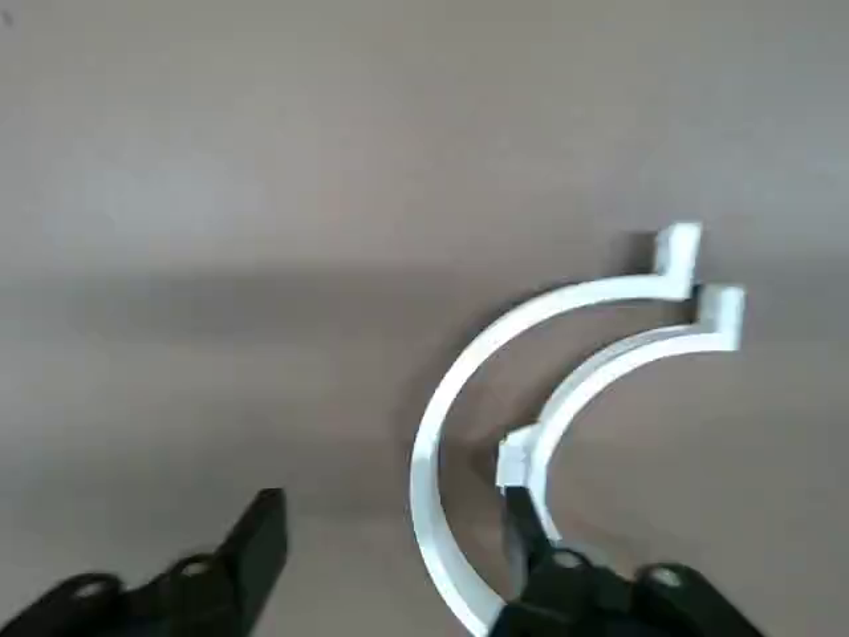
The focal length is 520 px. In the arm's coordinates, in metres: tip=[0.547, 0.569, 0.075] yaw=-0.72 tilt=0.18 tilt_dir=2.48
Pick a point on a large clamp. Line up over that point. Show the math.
Large clamp: at (427, 451)
Going straight down, the gripper lands at: (421, 453)
Offset right in the image ≈ 0.001 m
Offset up in the image ≈ 0.000 m
Image right, in the arm's axes = (cos(yaw), sin(yaw)) = (cos(-0.72), sin(-0.72)) = (0.752, -0.659)
Image up, in the arm's axes = (-sin(yaw), cos(yaw)) = (0.659, 0.752)
Move = offset right × image right + offset up × image up = 0.001 × (0.752, -0.659) + 0.000 × (0.659, 0.752) = (0.001, -0.001) m
New position = tip + move = (0.547, 0.569) + (0.001, -0.001) = (0.548, 0.568) m
Distance to move = √(0.001² + (-0.001)²) = 0.001 m
Lined up before moving (within 0.02 m)? 0.001 < 0.02, so yes
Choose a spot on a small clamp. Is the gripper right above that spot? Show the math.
Small clamp: at (609, 366)
Going straight down, the gripper lands at: (421, 453)
Offset right in the image ≈ 0.065 m
Offset up in the image ≈ 0.035 m
Image right, in the arm's axes = (cos(yaw), sin(yaw)) = (cos(-0.72), sin(-0.72)) = (0.752, -0.659)
Image up, in the arm's axes = (-sin(yaw), cos(yaw)) = (0.659, 0.752)
Move = offset right × image right + offset up × image up = 0.065 × (0.752, -0.659) + 0.035 × (0.659, 0.752) = (0.072, -0.017) m
New position = tip + move = (0.547, 0.569) + (0.072, -0.017) = (0.619, 0.552) m
Distance to move = √(0.072² + (-0.017)²) = 0.074 m
Lined up (within 0.02 m)? 0.074 ≥ 0.02, so no
